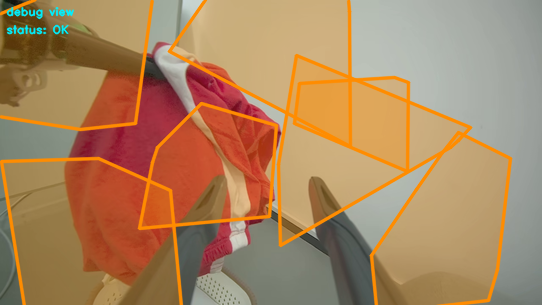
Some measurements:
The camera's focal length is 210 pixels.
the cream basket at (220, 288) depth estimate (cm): 51.0
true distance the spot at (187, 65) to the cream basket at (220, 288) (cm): 52.5
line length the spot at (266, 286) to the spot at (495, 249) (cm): 63.9
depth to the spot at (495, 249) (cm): 49.8
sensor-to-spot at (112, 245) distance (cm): 14.0
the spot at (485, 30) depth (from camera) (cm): 41.9
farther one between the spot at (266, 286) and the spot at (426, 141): spot at (266, 286)
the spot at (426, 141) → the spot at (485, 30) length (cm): 27.2
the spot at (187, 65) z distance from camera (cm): 14.3
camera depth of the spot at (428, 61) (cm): 49.6
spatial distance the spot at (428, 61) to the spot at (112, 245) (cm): 69.9
